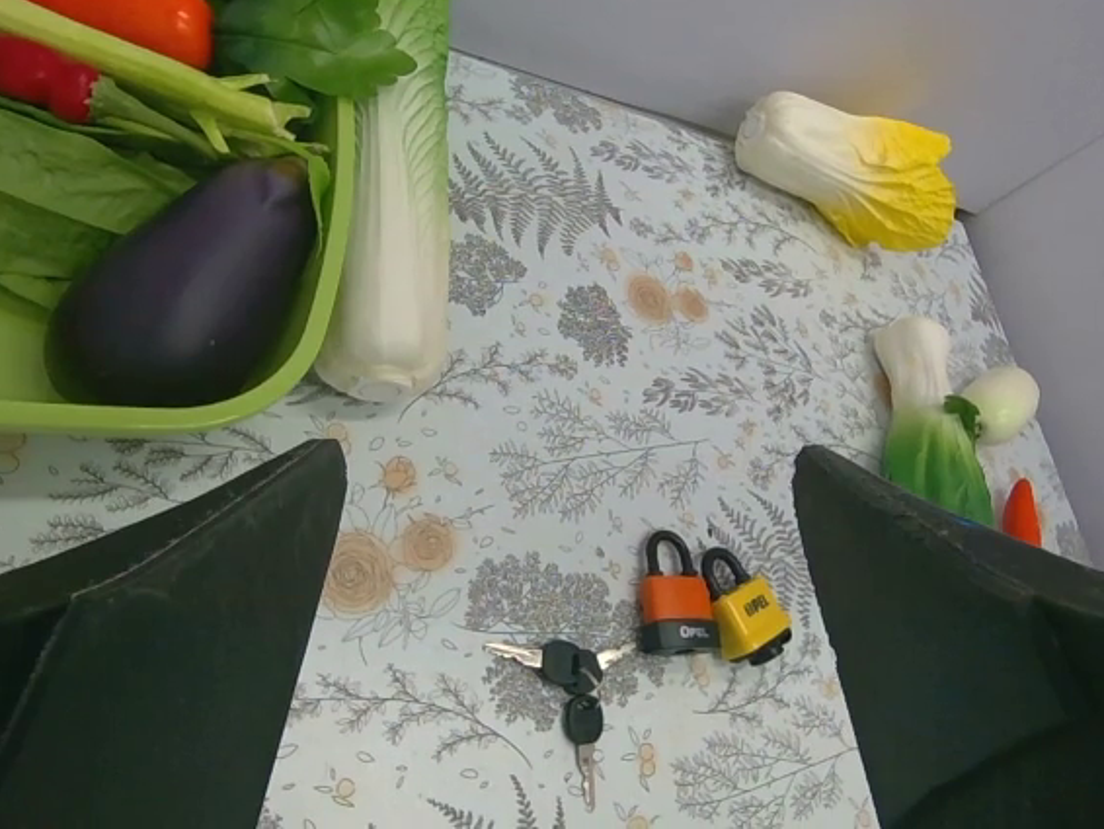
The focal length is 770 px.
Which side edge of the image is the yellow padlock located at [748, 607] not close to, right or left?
Left
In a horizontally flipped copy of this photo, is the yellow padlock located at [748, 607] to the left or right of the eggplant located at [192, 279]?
Left
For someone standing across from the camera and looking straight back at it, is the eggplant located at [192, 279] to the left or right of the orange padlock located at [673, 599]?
Right
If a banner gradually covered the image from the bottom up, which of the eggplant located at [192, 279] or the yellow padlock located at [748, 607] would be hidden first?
The yellow padlock
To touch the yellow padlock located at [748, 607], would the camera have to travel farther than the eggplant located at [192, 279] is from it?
Yes
